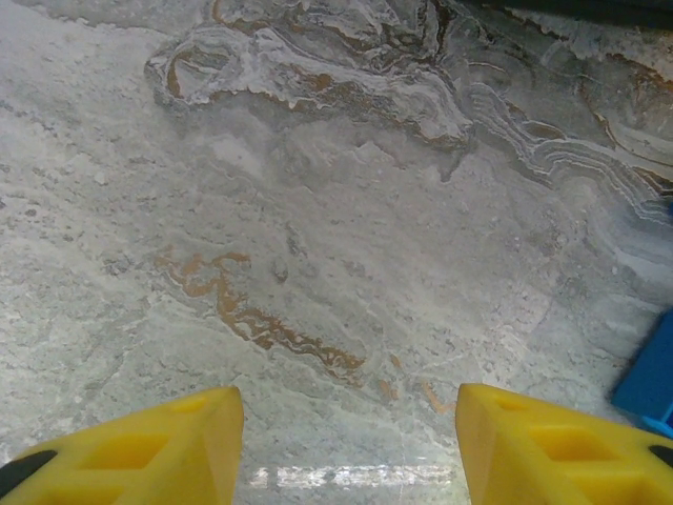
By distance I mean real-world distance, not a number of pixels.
Operator: Please determine how far apart pixel (197, 194) and pixel (359, 189) are.
Robot: 5.1 centimeters
Operator: Of the two, pixel (233, 82) and pixel (641, 116), which one is farther back?
Robot: pixel (641, 116)
Operator: Depth of pixel (480, 452) from the viewer?
Robot: 7.7 centimeters
Operator: Where along the depth axis is pixel (553, 147), counting from the camera?
Robot: 14.7 centimeters
